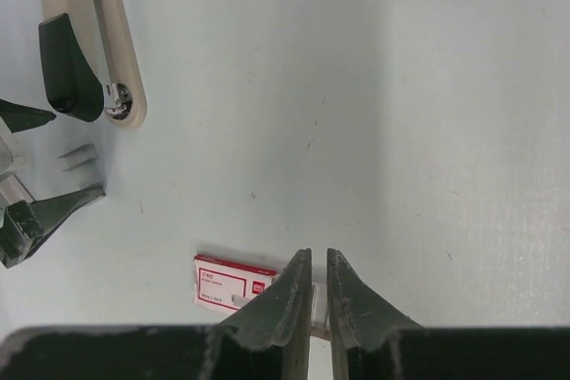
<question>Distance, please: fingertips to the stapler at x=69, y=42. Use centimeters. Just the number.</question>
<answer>23.3</answer>
